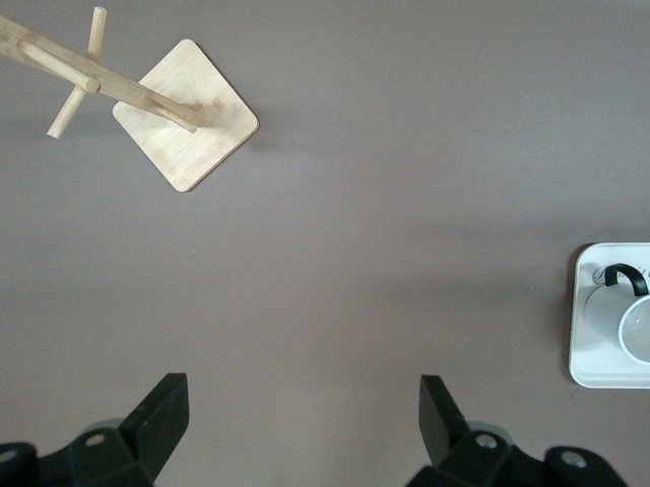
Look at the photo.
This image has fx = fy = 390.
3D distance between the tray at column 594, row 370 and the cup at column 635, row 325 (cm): 9
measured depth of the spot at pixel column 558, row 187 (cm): 56
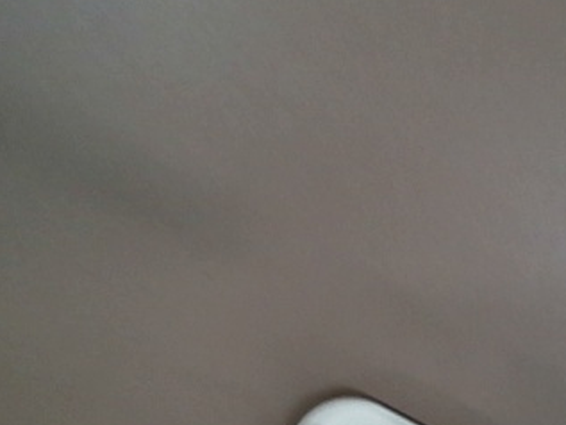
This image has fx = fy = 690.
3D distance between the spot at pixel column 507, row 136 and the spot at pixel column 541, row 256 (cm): 7
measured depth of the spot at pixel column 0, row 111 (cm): 39
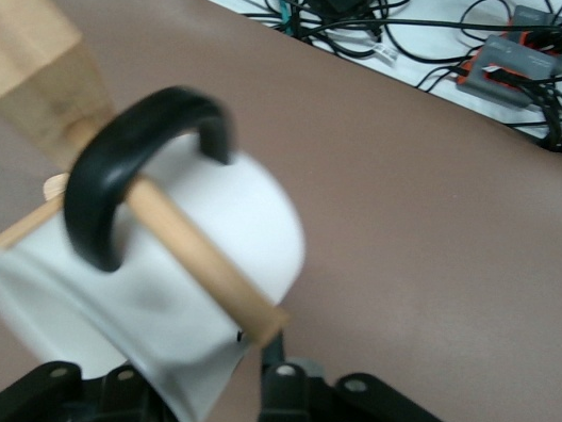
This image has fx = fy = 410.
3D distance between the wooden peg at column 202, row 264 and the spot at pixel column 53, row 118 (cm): 5
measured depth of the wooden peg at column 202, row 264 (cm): 10
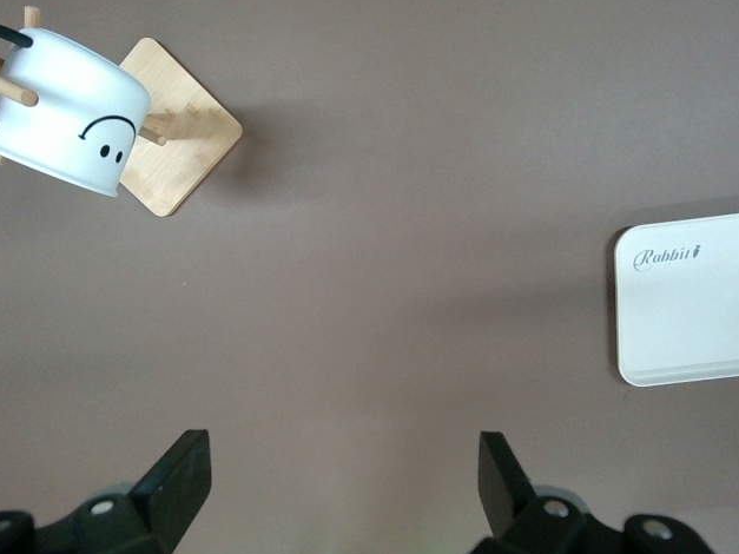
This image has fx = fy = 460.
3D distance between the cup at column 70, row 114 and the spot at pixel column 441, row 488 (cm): 62
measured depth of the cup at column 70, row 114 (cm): 30
